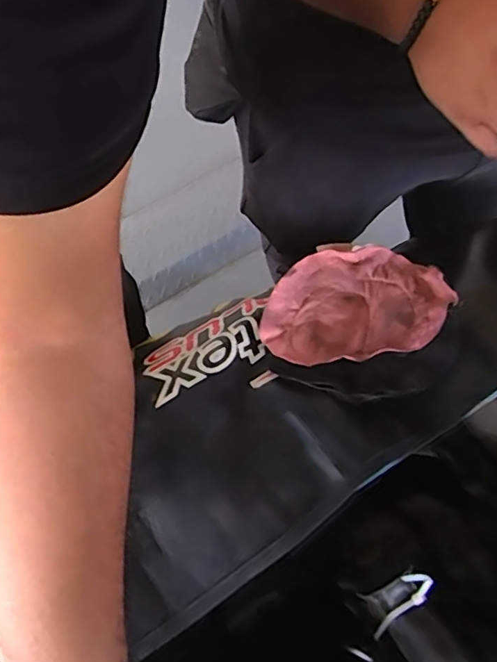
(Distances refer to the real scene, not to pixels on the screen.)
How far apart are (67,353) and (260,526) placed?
24.1 cm

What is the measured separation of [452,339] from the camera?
47.6 centimetres

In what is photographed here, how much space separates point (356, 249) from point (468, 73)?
0.706 ft

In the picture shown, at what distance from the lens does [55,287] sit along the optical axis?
9.28 inches

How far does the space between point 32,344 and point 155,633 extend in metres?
0.27

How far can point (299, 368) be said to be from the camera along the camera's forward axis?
49.1 centimetres

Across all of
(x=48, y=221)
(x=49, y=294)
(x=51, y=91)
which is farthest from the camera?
(x=49, y=294)

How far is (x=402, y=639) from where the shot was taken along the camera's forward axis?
416 mm

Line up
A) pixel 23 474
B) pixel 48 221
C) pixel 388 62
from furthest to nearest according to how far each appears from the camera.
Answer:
pixel 388 62 > pixel 23 474 > pixel 48 221

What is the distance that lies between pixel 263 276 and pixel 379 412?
3.124 ft

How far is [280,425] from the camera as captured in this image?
1.557 feet

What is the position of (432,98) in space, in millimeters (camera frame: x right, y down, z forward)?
(129, -163, 380)

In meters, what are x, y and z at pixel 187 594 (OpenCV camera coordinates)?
(-0.046, 0.200, 0.422)

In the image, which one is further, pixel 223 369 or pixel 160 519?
pixel 223 369

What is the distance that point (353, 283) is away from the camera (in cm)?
54.2

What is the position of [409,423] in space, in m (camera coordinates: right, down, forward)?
(0.132, 0.076, 0.453)

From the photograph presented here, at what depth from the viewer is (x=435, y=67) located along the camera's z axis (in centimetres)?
36.6

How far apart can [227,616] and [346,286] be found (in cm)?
45.4

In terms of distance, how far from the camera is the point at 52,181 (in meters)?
0.19

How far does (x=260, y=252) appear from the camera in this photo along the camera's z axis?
1.40 metres

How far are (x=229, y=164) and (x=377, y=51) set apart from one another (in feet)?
3.44

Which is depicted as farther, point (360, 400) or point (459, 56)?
point (360, 400)

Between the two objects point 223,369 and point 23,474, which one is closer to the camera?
point 23,474
